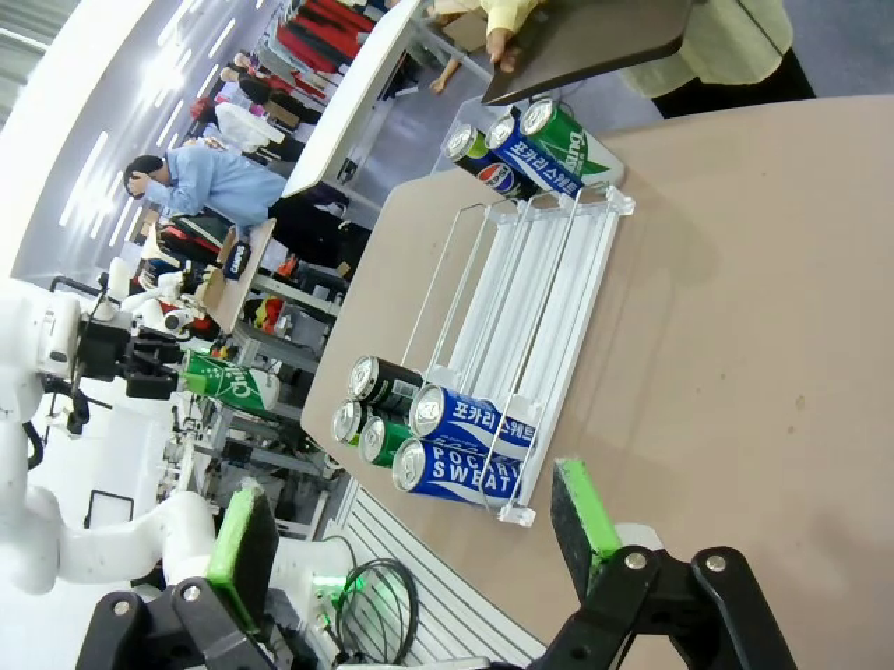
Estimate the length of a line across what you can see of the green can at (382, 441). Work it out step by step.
Physical span ≈ 5.1 cm
Opposite edges: (371, 464), (392, 422)
Span in the image = √((392 - 371)² + (464 - 422)²) = 47 px
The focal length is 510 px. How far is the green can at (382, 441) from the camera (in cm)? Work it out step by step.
Depth = focal length · physical span / span in the image = 510 · 5.1 / 47 = 55.3 cm
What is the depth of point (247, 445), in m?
2.737
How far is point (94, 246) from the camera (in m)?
3.841
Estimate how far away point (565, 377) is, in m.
0.532
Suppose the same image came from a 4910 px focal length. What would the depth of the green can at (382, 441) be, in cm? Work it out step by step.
Depth = focal length · physical span / span in the image = 4910 · 5.1 / 47 = 532.8 cm
